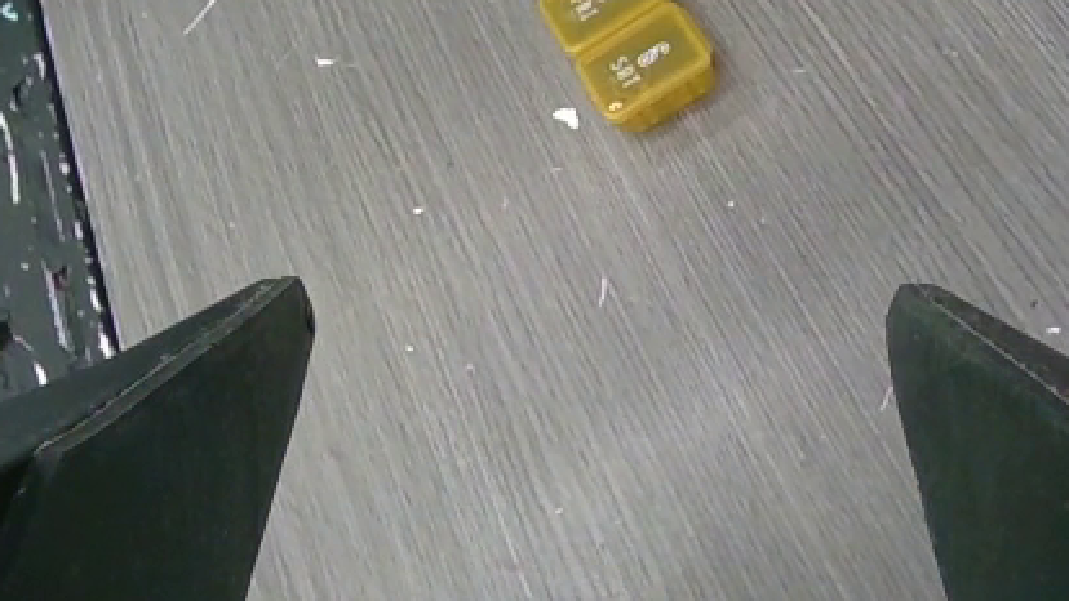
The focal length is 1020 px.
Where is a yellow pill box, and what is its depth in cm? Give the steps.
Location: (649, 70)
Opposite edges: (595, 105), (704, 35)
Apparent size = sqrt((704 - 595)^2 + (105 - 35)^2) = 130 px
Actual size: about 4.2 cm
Distance = focal length * actual size / apparent size = 1020 * 4.2 / 130 = 33.0 cm
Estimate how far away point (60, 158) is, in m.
0.417
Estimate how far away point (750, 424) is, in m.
0.305
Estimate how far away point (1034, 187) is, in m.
0.305
